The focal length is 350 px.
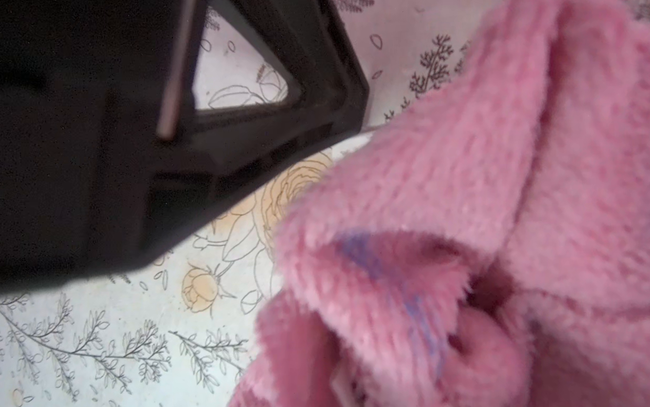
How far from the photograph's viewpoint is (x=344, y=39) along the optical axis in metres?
0.091

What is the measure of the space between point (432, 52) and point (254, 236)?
0.103 m

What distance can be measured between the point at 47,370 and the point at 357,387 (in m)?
0.236

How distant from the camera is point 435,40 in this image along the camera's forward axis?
12.0 cm

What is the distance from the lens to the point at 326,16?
0.281 feet

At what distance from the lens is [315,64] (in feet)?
0.300

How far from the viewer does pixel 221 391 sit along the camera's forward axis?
0.180 m

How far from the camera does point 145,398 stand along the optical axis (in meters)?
0.201

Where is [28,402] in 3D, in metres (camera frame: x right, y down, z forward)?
(-0.170, 0.108, 0.243)

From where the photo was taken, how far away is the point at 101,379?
0.214 meters

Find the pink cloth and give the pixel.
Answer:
[596, 215]

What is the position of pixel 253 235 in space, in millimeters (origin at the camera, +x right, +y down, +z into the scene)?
(-30, 13, 164)

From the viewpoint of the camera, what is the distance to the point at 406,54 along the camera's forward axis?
0.409ft
